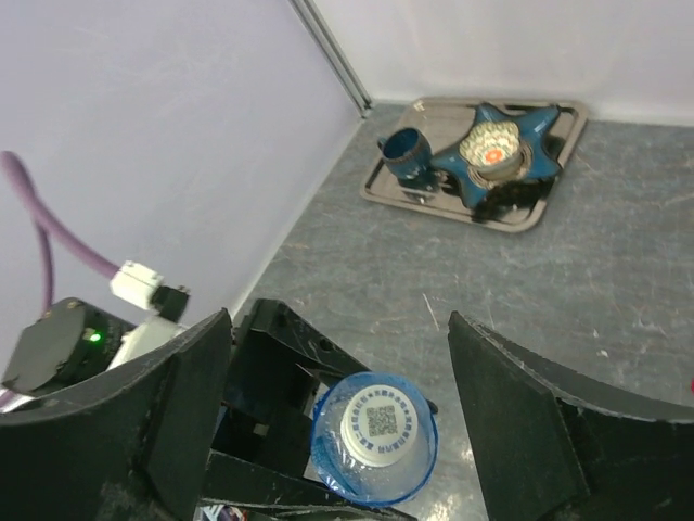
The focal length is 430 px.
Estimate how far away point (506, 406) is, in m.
0.095
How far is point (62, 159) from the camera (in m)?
0.632
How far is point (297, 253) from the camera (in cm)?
85.3
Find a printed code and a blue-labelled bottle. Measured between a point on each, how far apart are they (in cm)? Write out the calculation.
Printed code: at (382, 417), depth ≈ 18.3 cm
Blue-labelled bottle: at (374, 436), depth ≈ 18.2 cm
Offset across the image ≈ 0.9 cm
Depth offset = 18.3 − 18.2 = 0.1 cm
Distance = √(offset across the image² + depth offset²) = √(0.9² + 0.1²) = 0.9 cm
